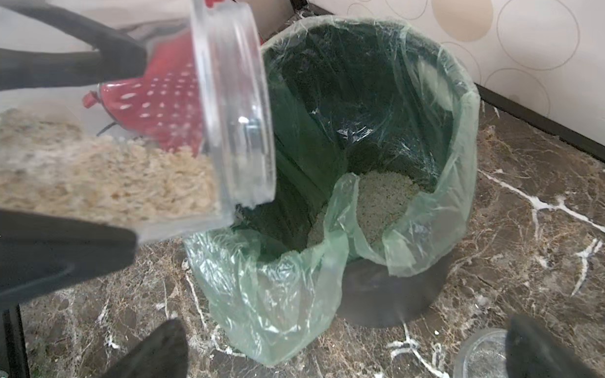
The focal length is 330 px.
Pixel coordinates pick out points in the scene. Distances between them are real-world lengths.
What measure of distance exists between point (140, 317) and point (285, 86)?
0.38 m

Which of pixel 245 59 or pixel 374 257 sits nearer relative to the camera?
pixel 245 59

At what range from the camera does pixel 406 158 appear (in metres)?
0.38

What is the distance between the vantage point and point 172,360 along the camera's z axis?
10.0 cm

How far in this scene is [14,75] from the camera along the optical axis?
0.09 metres

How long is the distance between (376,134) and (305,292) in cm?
23.7

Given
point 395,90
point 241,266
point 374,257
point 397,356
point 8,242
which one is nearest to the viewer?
point 8,242

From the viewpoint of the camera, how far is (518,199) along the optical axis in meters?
0.39

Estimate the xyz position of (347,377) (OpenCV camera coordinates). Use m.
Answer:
(0.052, 0.188, 0.379)

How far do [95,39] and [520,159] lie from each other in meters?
0.47

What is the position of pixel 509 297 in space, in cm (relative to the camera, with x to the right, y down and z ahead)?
(22.8, 11.1, 34.9)

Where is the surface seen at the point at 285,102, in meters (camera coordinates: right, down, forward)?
(-0.014, -0.077, 0.306)

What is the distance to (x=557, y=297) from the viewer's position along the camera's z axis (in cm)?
33.2

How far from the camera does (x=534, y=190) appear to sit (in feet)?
1.26

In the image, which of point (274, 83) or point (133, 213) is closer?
point (133, 213)

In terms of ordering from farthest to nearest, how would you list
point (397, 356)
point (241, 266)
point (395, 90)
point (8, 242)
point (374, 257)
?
point (397, 356) → point (395, 90) → point (241, 266) → point (374, 257) → point (8, 242)

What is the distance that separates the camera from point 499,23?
15.73 inches

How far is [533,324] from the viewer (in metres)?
0.08

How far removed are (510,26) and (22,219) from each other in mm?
506

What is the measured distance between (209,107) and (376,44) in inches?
8.14

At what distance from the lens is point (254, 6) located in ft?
2.41

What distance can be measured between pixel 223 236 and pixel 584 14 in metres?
0.43

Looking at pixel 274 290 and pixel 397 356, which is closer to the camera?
pixel 274 290
